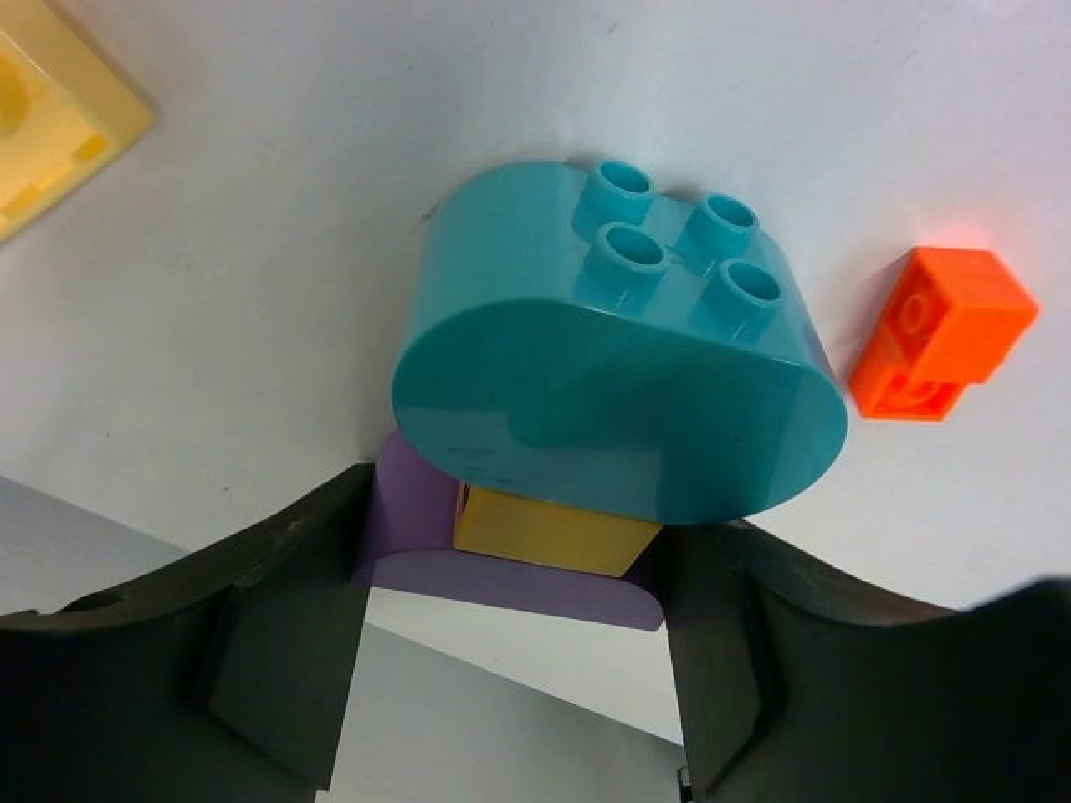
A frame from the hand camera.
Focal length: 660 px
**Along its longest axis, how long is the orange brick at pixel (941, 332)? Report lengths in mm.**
33

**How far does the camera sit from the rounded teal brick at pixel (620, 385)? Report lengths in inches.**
3.3

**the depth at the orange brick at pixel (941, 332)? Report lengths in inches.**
4.0

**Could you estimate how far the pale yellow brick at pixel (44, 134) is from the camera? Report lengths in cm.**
8.8

